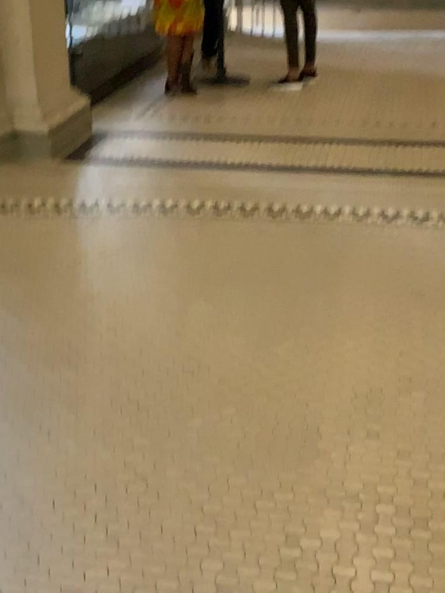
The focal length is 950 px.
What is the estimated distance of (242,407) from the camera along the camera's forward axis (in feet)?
8.88

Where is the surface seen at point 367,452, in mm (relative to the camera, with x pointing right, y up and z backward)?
(367, -392, -2511)

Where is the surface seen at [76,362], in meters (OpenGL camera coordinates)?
(-0.45, -0.20, -2.95)

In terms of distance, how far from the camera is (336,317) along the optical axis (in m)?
3.23

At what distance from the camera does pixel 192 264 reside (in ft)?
12.0

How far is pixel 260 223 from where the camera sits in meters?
4.08

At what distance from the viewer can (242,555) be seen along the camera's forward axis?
215 cm

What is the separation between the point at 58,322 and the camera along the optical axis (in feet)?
10.6

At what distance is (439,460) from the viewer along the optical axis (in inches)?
97.3

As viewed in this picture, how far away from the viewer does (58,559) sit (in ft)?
7.01

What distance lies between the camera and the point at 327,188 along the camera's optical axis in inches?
173

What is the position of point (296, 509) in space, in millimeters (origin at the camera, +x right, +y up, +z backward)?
(168, -491, -2294)
